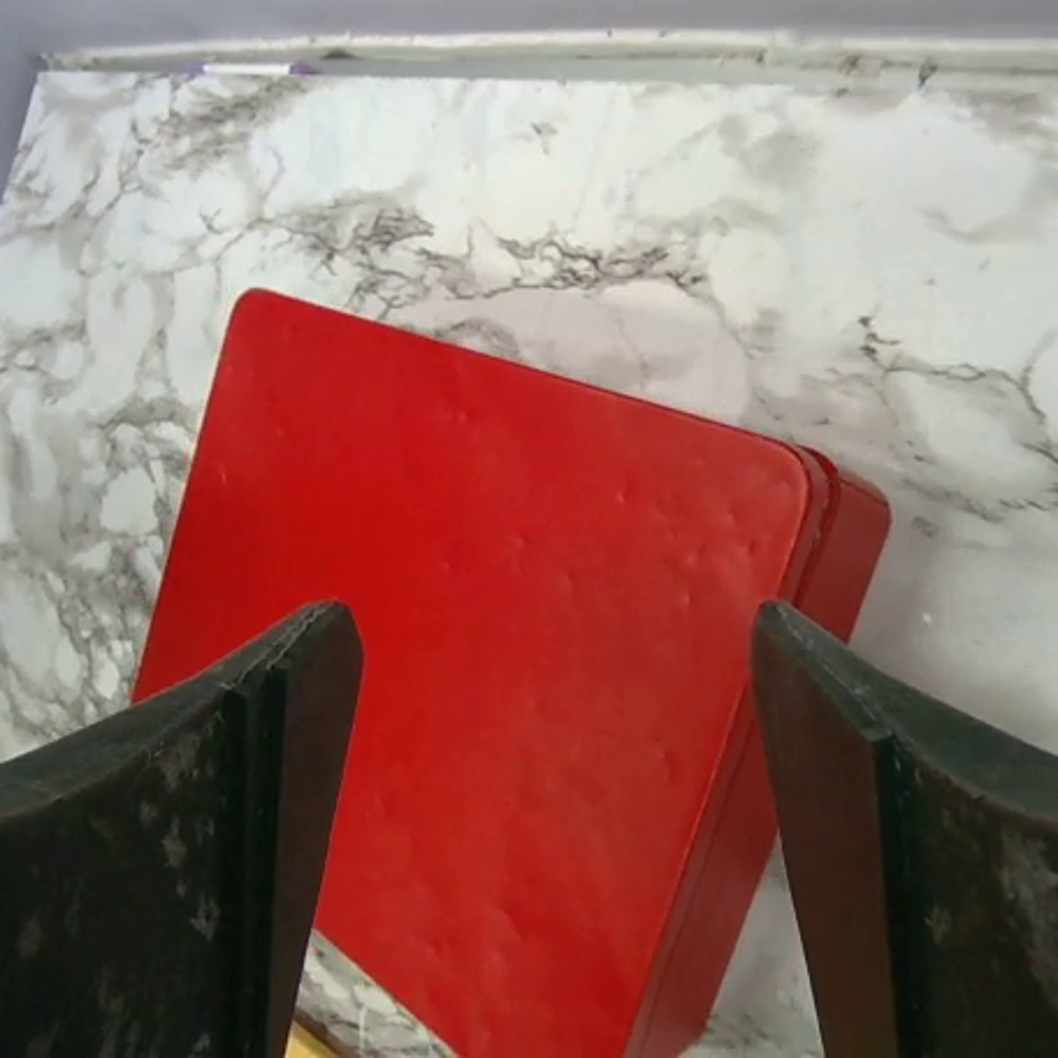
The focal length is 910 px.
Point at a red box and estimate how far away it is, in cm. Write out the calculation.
Position in the image: (555, 553)
Opposite edges: (392, 993), (571, 383)
Apparent span = √((571 − 392)² + (993 − 383)²) = 636 px
Physical span ≈ 19.2 cm
Distance from the camera = focal length × physical span / apparent span = 910 × 19.2 / 636 = 27.5 cm
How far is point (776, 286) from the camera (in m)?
0.315
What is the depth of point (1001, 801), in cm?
6.8
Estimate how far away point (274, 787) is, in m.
0.110
